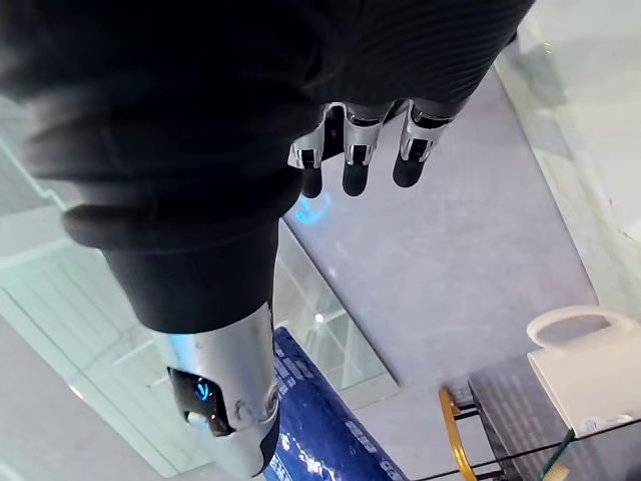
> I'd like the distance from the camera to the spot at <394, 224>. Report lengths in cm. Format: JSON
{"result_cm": 44.5}
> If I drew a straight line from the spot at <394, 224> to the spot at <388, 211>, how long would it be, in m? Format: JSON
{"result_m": 0.022}
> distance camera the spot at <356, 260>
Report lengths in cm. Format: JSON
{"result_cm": 47.1}
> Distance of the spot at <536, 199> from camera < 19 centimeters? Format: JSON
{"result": false}
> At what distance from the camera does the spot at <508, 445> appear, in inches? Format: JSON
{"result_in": 21.9}
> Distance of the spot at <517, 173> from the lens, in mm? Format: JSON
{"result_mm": 399}
